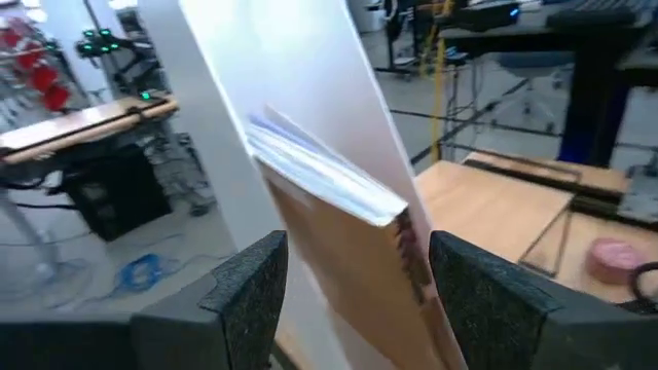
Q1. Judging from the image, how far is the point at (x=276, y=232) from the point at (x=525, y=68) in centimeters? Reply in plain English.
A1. Somewhere around 281 centimeters.

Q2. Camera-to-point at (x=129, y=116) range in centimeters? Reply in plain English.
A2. It's roughly 192 centimeters from the lens.

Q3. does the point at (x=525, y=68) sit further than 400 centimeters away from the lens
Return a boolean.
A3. false

